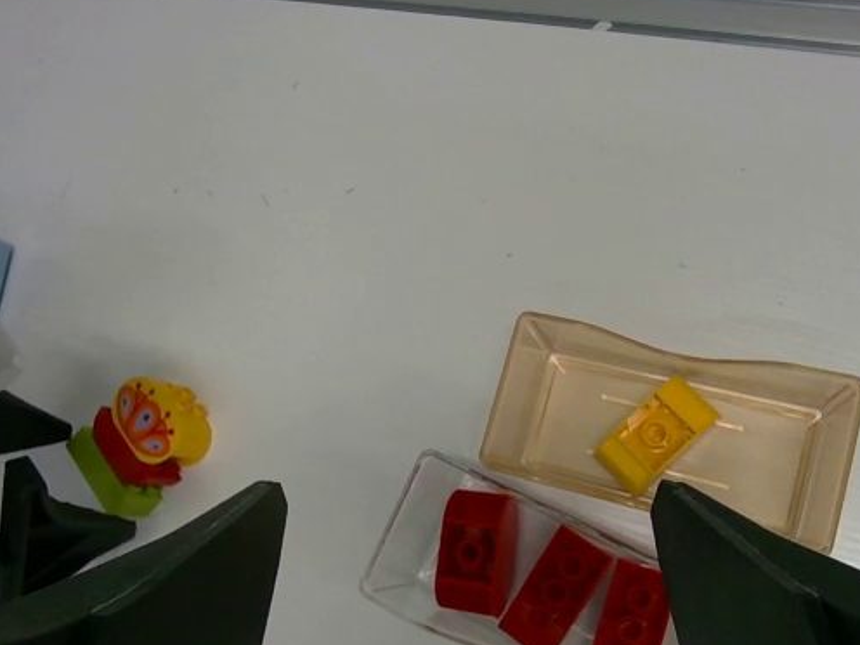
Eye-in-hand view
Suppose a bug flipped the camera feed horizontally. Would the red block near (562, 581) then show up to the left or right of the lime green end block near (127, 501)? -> left
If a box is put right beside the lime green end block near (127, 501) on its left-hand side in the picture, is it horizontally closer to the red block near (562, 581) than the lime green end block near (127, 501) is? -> no
